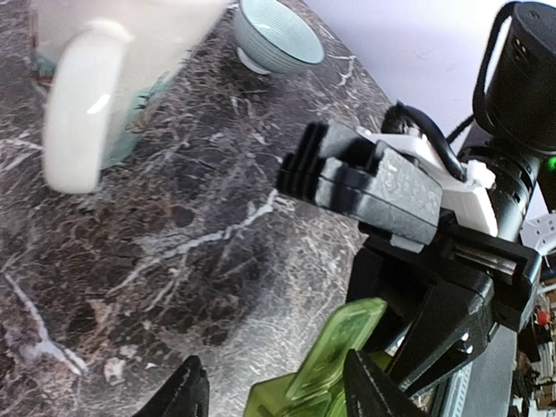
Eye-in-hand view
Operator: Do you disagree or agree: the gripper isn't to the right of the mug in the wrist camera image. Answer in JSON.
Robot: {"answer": "disagree"}
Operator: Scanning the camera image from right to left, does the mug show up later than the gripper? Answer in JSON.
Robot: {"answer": "yes"}
